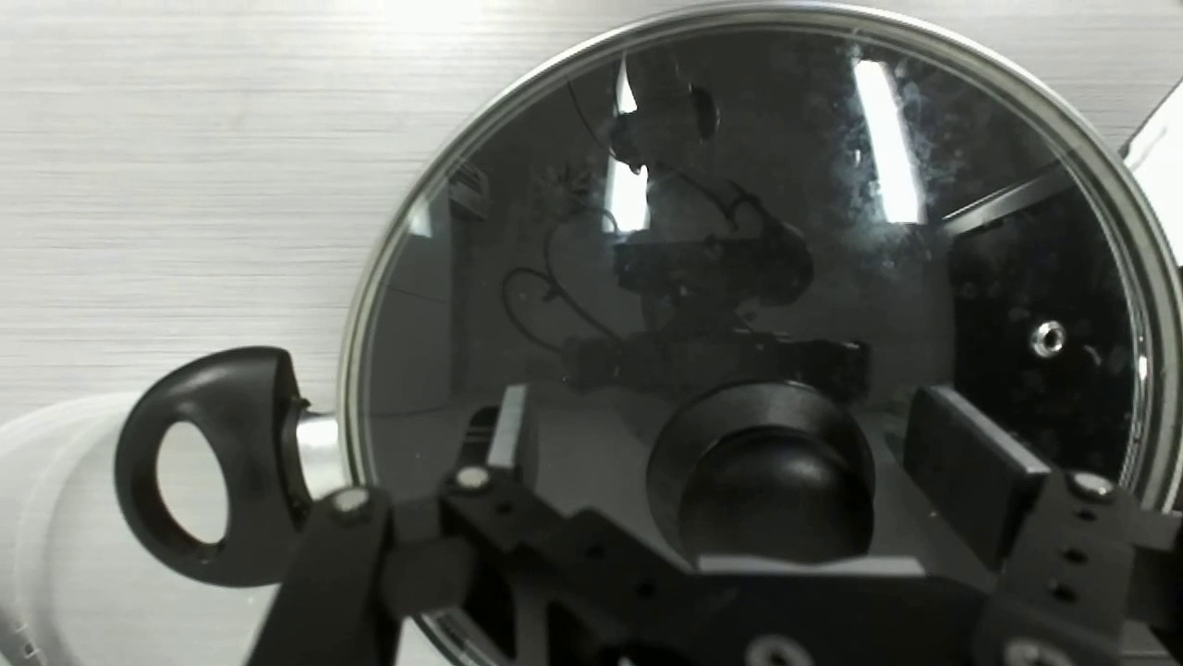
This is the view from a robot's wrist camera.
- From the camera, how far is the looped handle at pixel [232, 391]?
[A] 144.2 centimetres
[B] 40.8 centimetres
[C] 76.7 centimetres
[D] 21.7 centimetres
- D
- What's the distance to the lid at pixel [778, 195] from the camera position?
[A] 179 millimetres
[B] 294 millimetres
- A
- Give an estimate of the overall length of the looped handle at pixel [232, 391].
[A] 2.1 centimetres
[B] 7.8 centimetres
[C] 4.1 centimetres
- B
